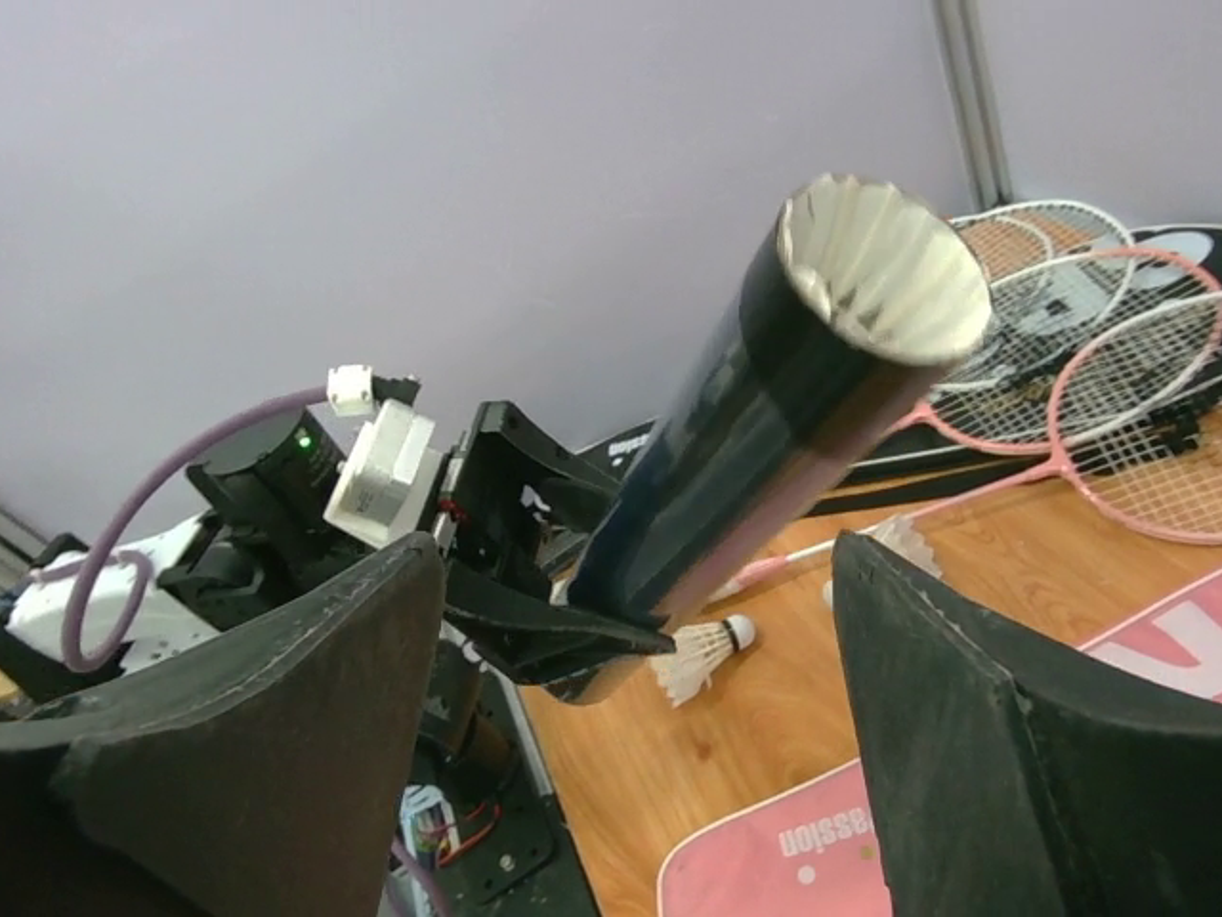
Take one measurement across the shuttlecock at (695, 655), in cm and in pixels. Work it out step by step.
Actual span ≈ 8.1 cm
Endpoints: (661, 687), (738, 616)
Span in pixels = √((738 − 661)² + (687 − 616)²) = 105 px
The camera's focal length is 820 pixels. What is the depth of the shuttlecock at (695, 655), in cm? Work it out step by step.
Depth = focal length × actual span ÷ span in pixels = 820 × 8.1 ÷ 105 = 63.3 cm
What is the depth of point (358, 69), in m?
0.666
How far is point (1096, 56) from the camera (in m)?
0.719
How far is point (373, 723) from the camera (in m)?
0.112
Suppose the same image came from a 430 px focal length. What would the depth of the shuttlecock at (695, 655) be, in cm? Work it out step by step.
Depth = focal length × actual span ÷ span in pixels = 430 × 8.1 ÷ 105 = 33.2 cm
